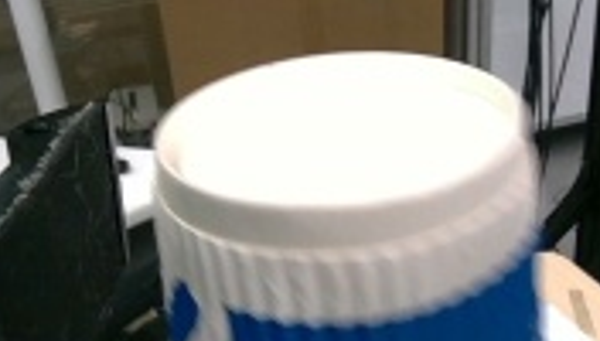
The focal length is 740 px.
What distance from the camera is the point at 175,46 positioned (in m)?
1.856

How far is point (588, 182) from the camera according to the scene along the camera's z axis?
1.411 metres

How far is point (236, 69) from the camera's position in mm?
1904

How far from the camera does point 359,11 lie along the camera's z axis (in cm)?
189.3

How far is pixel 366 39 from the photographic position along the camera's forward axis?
6.331ft

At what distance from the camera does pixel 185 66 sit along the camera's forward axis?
187.5 cm

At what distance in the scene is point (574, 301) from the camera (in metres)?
0.672

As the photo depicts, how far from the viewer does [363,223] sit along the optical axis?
0.216 feet

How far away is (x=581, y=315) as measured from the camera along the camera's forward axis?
25.76 inches
